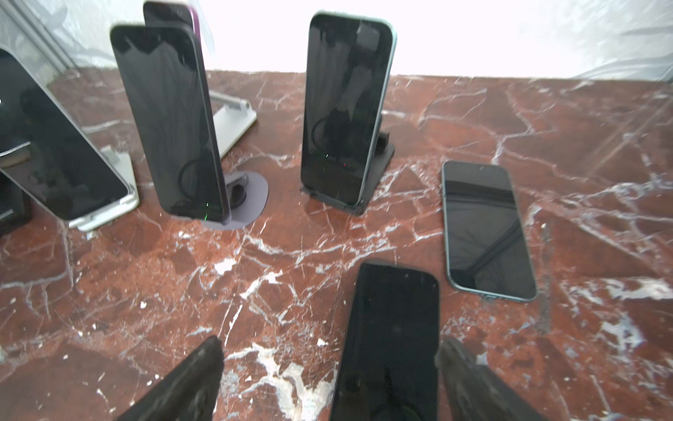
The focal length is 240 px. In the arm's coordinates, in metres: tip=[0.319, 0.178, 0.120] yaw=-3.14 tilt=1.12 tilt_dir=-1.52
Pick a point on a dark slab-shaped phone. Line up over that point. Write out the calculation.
Dark slab-shaped phone: at (393, 320)
Going straight down, the gripper lands at: (338, 374)
Error right in the image ≈ 0.047 m
Error up in the image ≈ 0.035 m
Image right, in the arm's axes = (cos(yaw), sin(yaw)) = (cos(-3.14), sin(-3.14)) = (-1.000, -0.002)
Image up, in the arm's axes = (-sin(yaw), cos(yaw)) = (0.002, -1.000)
Move = error right × image right + error up × image up = 0.047 × (-1.000, -0.002) + 0.035 × (0.002, -1.000) = (-0.047, -0.035) m
Target = tip + move = (0.319, 0.178) + (-0.047, -0.035) = (0.272, 0.143) m
Length of the move = √((-0.047)² + (-0.035)²) = 0.059 m
Already lined up (within 0.02 m)? 0.059 ≥ 0.02, so no
